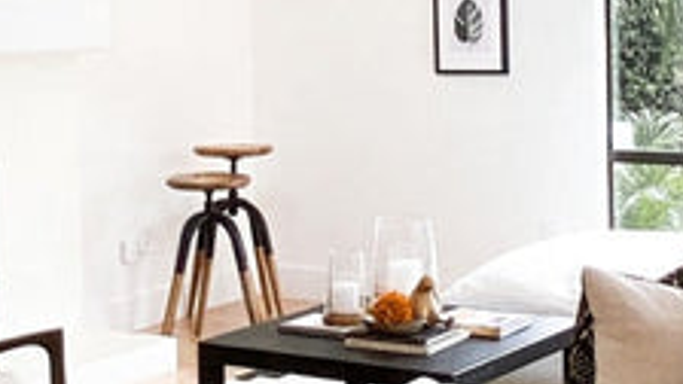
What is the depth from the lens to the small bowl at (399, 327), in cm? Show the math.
Edge pixels: (365, 323), (426, 328)
Physical size parallel to the image plane ≈ 15.1 cm
Apparent size = √((426 − 365)² + (328 − 323)²) = 61 px
Focal length ≈ 1910 px
Depth = focal length × physical size / apparent size = 1910 × 15.1 / 61 = 472.8 cm
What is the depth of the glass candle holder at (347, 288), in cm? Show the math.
Edge pixels: (345, 250), (344, 327)
Physical size parallel to the image plane ≈ 20.0 cm
Apparent size = √((345 − 344)² + (327 − 250)²) = 77 px
Depth = focal length × physical size / apparent size = 1910 × 20.0 / 77 = 496.1 cm
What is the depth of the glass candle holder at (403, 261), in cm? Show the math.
Edge pixels: (404, 216), (404, 294)
Physical size parallel to the image plane ≈ 20.1 cm
Apparent size = 294 − 216 = 78 px
Depth = focal length × physical size / apparent size = 1910 × 20.1 / 78 = 492.2 cm
